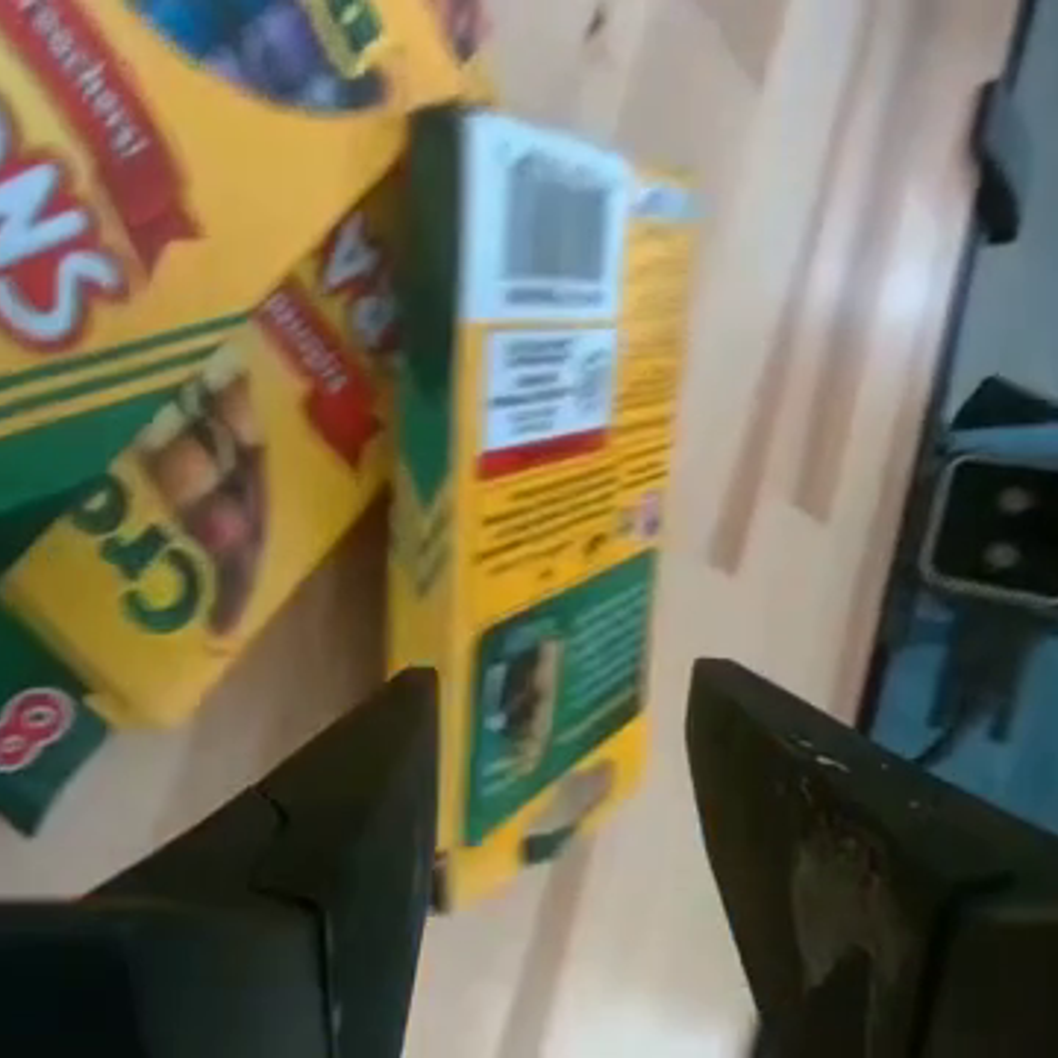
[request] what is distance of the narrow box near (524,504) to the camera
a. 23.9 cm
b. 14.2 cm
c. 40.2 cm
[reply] b
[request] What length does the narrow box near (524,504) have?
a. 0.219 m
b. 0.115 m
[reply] b
